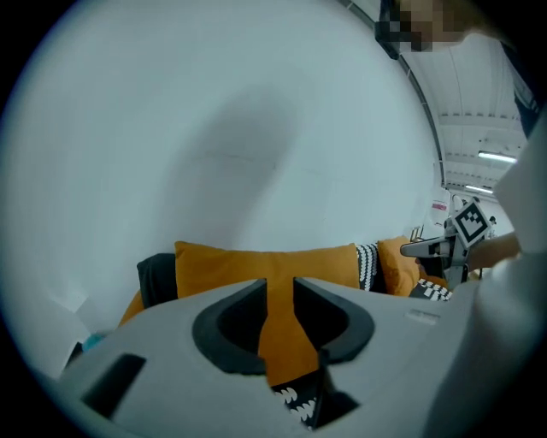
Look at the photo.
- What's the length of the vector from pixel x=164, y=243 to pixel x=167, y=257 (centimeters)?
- 3.9 centimetres
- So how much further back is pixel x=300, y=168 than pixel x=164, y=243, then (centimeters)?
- 11.3 centimetres
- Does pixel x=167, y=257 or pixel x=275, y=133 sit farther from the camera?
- pixel x=275, y=133
